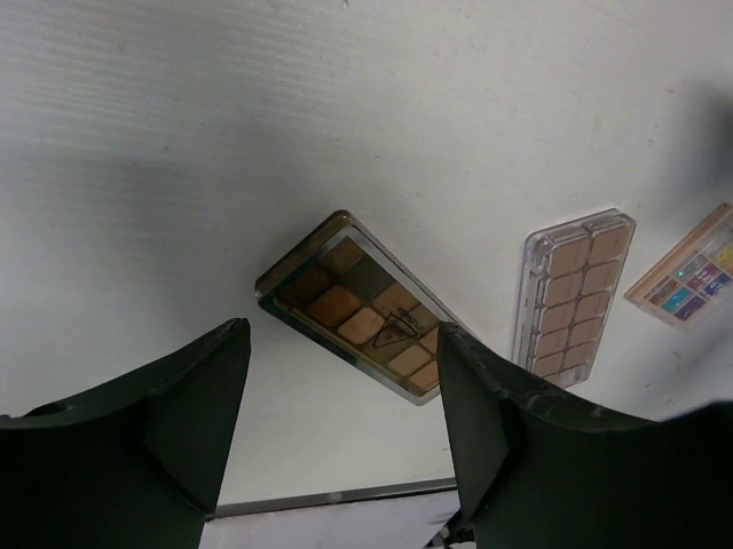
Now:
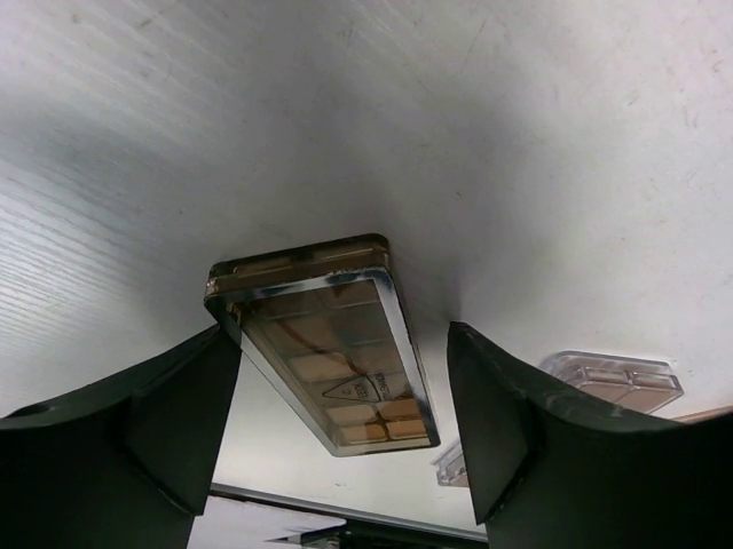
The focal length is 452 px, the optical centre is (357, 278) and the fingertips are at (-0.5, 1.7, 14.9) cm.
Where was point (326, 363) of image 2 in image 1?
[364, 321]
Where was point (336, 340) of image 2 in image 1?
[358, 298]
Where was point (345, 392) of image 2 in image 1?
[387, 337]
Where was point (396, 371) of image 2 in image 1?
[414, 304]
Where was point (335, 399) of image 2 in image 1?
[385, 348]
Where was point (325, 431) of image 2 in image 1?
[403, 386]
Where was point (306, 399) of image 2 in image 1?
[370, 361]
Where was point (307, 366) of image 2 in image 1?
[352, 330]
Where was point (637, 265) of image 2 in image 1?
[526, 147]
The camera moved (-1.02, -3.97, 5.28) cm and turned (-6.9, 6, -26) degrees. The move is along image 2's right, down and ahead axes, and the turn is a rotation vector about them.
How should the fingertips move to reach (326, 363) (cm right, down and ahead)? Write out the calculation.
Same point in image 1: (364, 321)
Lens distortion: small
With the camera's turn undone = (364, 321) rotated by (6.9, -6, 26) degrees = (311, 256)
Parallax in y = 256 - 363 = -107 px
Pixels from centre = 256 - 278 = -22 px
Depth = (focal length * move down - pixels from centre * move ahead) / parallax = (452 * (-3.97) - (-22) * 5.28) / (-107) = (-1794.44 - (-116.16)) / (-107) = -1678.28 / (-107) = 15.7 cm
Right of the camera = (x - centre x) * depth / focal length = (326 - 357) * 15.7 / 452 = -1.1 cm
Down from the camera = (y - centre y) * depth / focal length = (363 - 278) * 15.7 / 452 = 3.0 cm
From the fingertips = (right, down, depth) - fingertips = (-1.1, 3.0, 15.7) - (-0.5, 1.7, 14.9) = (-0.6, 1.3, 0.8) cm
If I closed now, would that point be between the fingertips? maybe
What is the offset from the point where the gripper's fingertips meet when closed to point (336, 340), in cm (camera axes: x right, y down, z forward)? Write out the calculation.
Same point in image 1: (358, 298)
Lens distortion: small
With the camera's turn undone = (358, 298) rotated by (6.9, -6, 26) degrees = (315, 233)
Parallax in y = 233 - 340 = -107 px
Pixels from centre = 233 - 278 = -45 px
Depth = (focal length * move down - pixels from centre * move ahead) / parallax = (452 * (-3.97) - (-45) * 5.28) / (-107) = (-1794.44 - (-237.6)) / (-107) = -1556.84 / (-107) = 14.5 cm
Right of the camera = (x - centre x) * depth / focal length = (336 - 357) * 14.5 / 452 = -0.7 cm
Down from the camera = (y - centre y) * depth / focal length = (340 - 278) * 14.5 / 452 = 2.0 cm
From the fingertips = (right, down, depth) - fingertips = (-0.7, 2.0, 14.5) - (-0.5, 1.7, 14.9) = (-0.2, 0.3, -0.4) cm
If I closed now, would that point be between the fingertips? yes
